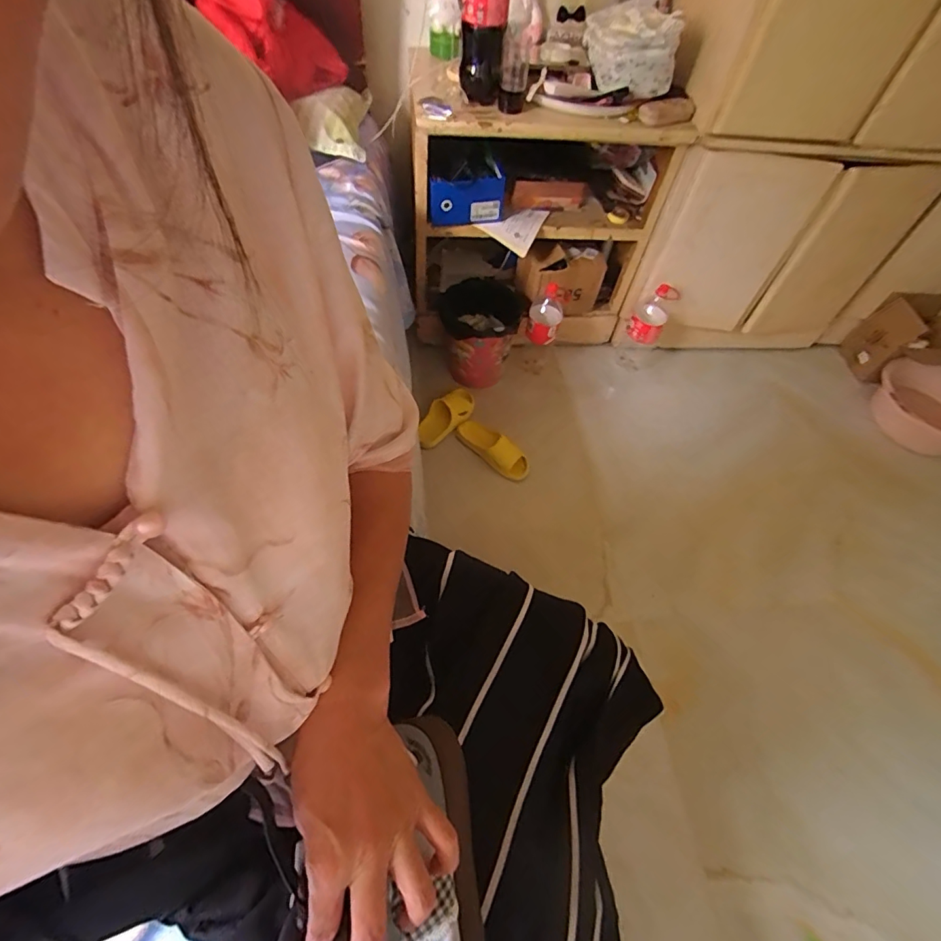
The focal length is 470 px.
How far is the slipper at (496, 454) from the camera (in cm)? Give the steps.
Edges: (463, 422), (527, 476)
True span parallel to the image plane ≈ 25.4 cm
Apparent span = √((527 − 463)² + (476 − 422)²) = 84 px
Distance = focal length × true span / apparent span = 470 × 25.4 / 84 = 142.1 cm
